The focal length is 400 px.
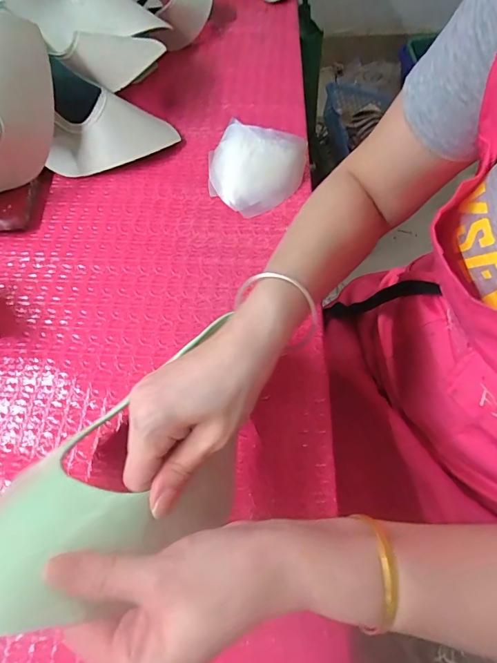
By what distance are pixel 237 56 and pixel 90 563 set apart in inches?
25.20

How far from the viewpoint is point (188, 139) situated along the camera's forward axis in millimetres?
499

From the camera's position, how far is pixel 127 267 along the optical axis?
41.1cm

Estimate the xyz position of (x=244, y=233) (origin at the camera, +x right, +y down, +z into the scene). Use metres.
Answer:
(-0.005, -0.106, 0.428)

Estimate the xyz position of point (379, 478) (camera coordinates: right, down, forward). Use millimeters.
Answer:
(132, 148, 400)

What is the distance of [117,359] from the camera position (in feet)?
1.20

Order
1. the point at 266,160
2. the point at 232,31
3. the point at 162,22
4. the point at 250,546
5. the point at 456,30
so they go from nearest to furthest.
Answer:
the point at 250,546 → the point at 456,30 → the point at 266,160 → the point at 162,22 → the point at 232,31

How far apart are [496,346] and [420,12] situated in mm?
1960

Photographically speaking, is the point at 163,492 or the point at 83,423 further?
the point at 83,423

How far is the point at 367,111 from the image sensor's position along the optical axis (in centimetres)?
121.8

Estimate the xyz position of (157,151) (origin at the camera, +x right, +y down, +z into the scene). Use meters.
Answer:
(-0.110, -0.215, 0.476)

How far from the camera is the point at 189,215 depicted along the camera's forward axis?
44.2cm

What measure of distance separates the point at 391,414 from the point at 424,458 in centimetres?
5.3

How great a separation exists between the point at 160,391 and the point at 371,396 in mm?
300

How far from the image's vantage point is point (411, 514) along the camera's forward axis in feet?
1.23

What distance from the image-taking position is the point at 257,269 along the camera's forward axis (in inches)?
15.98

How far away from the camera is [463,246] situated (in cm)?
26.9

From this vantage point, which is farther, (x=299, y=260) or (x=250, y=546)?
(x=299, y=260)

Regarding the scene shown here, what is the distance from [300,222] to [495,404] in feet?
0.65

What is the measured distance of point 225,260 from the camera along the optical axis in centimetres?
41.2

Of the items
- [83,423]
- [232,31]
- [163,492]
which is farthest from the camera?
[232,31]

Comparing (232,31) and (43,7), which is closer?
(43,7)

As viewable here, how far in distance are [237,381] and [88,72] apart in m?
0.44
